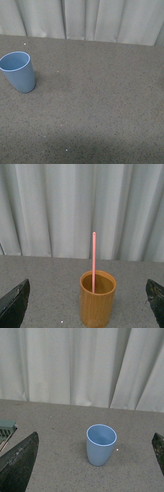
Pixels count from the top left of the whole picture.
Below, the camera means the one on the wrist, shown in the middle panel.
* **the chopstick near (94, 260) left/right of gripper:** Right.
* **end effector to the chopstick near (94, 260) axial:** 8 inches.
